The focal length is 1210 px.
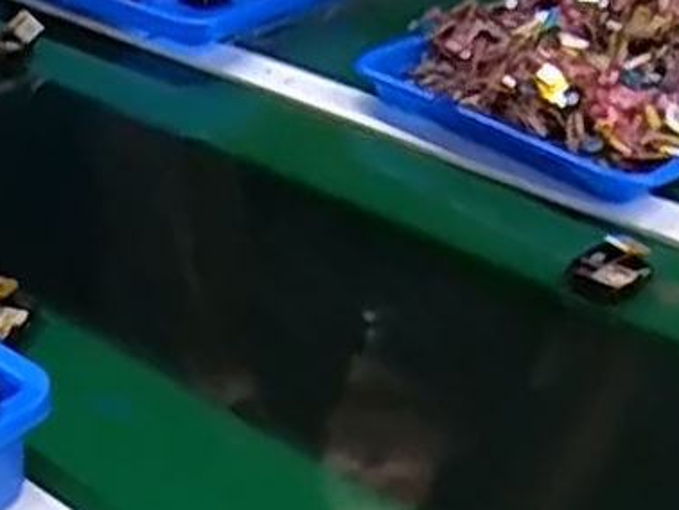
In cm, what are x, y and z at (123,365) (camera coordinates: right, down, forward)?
(-10.3, 5.3, 56.9)

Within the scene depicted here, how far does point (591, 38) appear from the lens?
84.1cm

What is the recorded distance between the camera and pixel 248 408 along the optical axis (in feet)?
4.456

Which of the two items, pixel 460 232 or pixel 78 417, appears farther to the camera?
pixel 460 232

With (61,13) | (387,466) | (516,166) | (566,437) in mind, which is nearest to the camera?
(516,166)

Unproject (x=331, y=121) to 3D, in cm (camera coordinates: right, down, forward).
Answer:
(-0.6, -9.4, 85.7)

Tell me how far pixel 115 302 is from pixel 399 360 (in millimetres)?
348

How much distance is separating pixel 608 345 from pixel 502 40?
443 mm

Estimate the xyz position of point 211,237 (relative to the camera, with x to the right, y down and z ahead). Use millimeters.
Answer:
(-145, -19, 1359)

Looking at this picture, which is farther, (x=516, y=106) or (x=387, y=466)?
(x=387, y=466)

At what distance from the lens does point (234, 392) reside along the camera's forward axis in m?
1.353

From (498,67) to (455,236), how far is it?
116mm

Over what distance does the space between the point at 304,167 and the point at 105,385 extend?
0.349 meters

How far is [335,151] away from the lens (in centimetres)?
86.3

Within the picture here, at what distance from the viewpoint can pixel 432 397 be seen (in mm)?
1475

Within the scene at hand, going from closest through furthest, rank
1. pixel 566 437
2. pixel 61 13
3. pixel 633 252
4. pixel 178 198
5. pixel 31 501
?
pixel 31 501, pixel 633 252, pixel 61 13, pixel 566 437, pixel 178 198

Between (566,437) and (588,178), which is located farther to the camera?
(566,437)

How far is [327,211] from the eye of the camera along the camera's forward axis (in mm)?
1382

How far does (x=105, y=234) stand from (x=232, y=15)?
19.02 inches

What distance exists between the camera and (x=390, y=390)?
1.471 m

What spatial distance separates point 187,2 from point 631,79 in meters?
0.359

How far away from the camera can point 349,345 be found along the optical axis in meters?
1.417

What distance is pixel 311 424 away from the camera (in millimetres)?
1437
